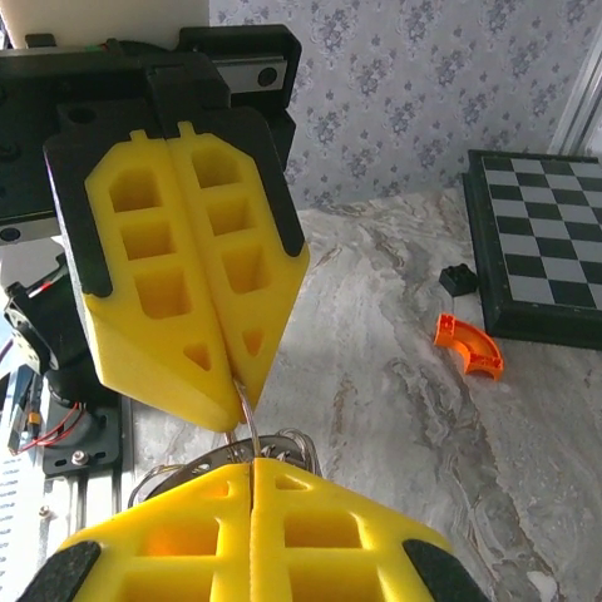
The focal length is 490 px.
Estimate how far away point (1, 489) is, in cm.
43.1
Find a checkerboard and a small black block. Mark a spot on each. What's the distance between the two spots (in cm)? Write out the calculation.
Checkerboard: pixel (559, 245), depth ~ 57.4 cm
Small black block: pixel (457, 279), depth ~ 57.5 cm
Gap in the image plane ~ 12.9 cm
Depth gap = 57.5 - 57.4 = 0.1 cm
Distance = sqrt(gap in the image plane**2 + depth gap**2) = sqrt(12.9**2 + 0.1**2) = 12.9 cm
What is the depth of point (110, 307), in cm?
9.7
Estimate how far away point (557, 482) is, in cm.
40.9
